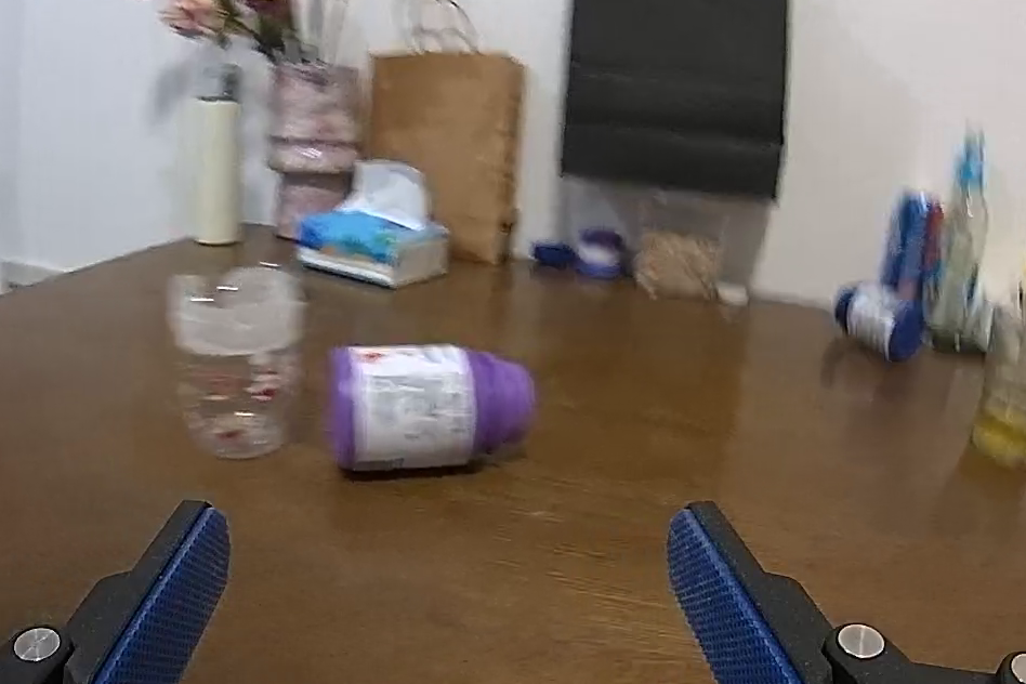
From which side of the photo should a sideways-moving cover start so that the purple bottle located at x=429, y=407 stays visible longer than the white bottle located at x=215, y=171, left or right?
left
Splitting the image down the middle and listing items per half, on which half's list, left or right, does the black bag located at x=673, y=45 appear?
right
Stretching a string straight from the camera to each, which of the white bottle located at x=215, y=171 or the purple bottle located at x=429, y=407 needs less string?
the purple bottle
